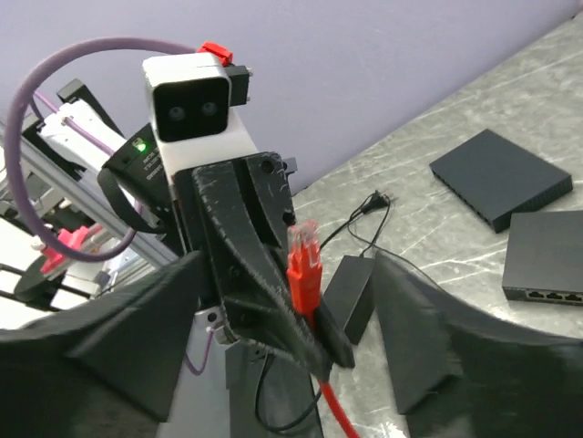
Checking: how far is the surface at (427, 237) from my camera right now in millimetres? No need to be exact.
487 mm

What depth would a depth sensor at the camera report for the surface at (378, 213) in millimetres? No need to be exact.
573 mm

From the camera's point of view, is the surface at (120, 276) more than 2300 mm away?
No

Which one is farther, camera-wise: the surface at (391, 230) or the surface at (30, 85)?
The surface at (391, 230)

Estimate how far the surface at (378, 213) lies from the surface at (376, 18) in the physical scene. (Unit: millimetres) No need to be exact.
359 mm

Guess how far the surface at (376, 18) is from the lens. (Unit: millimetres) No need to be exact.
641 mm

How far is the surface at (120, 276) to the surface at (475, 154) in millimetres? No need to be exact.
903 mm

